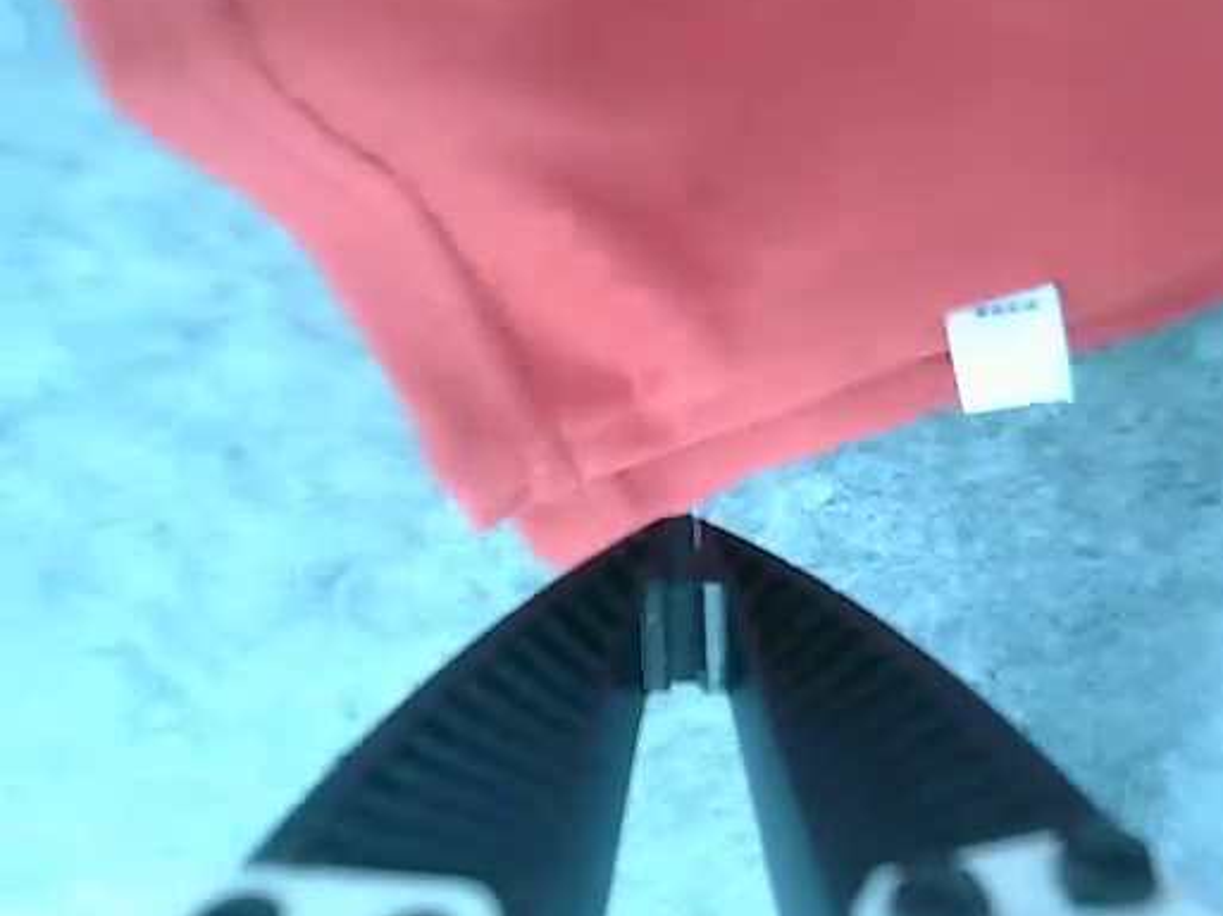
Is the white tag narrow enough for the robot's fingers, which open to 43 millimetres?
Yes
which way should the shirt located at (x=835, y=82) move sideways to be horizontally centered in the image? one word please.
Left
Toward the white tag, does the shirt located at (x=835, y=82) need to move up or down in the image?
Down
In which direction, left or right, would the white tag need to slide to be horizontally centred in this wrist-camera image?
Left
